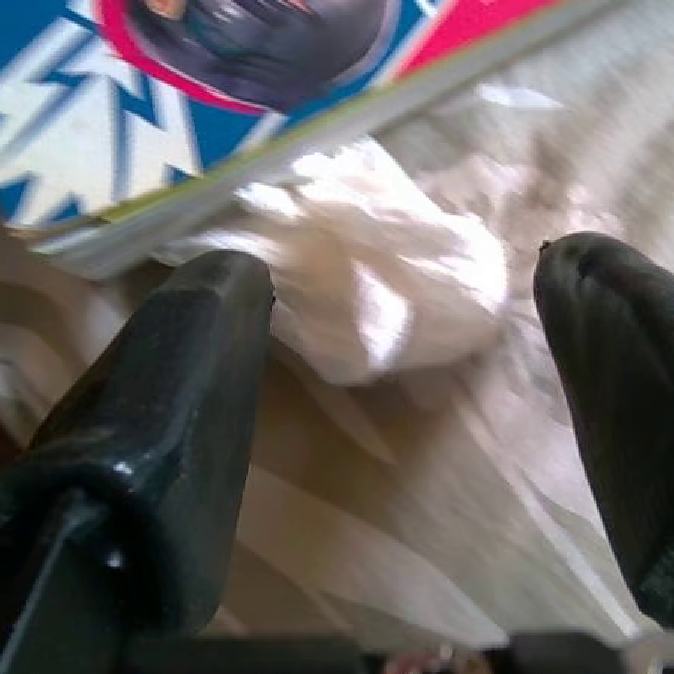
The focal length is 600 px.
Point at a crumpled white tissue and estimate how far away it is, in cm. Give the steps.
Location: (355, 300)
Edge pixels: (249, 186), (474, 351)
Span in pixels = sqrt((474 - 249)^2 + (351 - 186)^2) = 279 px
Actual span: about 4.9 cm
Depth = focal length * actual span / span in pixels = 600 * 4.9 / 279 = 10.5 cm
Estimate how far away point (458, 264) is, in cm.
10.5
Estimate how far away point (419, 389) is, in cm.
10.9
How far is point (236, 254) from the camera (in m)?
0.099
